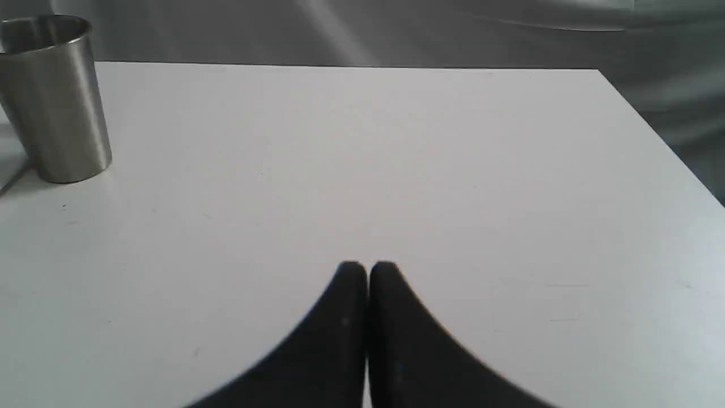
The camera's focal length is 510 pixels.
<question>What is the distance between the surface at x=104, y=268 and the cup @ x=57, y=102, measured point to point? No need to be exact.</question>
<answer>A string stretched from the surface at x=104, y=268 to the cup @ x=57, y=102 would measure 15 centimeters.</answer>
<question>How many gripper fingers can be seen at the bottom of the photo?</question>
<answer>Two gripper fingers can be seen.</answer>
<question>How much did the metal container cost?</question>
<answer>The photo doesn't show what the metal container cost, so I can't tell.</answer>
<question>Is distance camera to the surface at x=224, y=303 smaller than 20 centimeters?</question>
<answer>no</answer>
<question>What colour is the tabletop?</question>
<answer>The tabletop is white.</answer>
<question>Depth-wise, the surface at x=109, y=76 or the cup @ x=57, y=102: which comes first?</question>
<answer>Measured from the camera, the closer of the surface at x=109, y=76 and the cup @ x=57, y=102 is the cup @ x=57, y=102.</answer>
